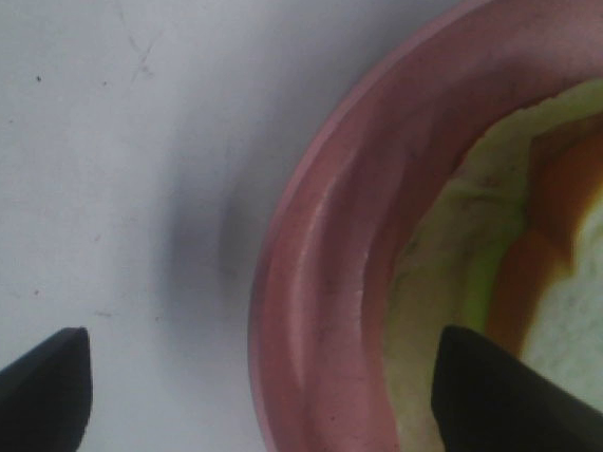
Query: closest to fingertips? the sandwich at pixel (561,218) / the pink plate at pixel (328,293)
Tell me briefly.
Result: That would be the pink plate.
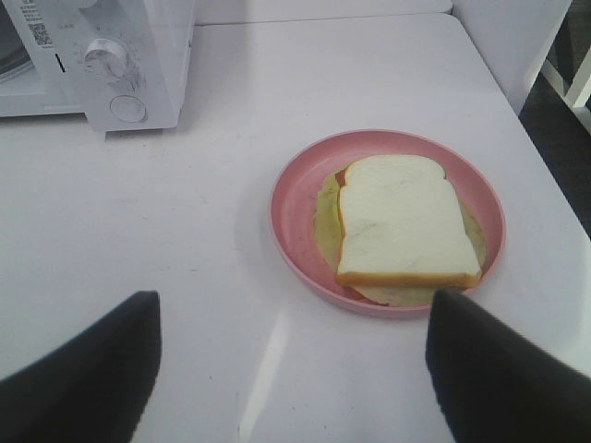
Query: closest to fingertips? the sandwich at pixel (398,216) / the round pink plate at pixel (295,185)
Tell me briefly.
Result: That would be the sandwich.
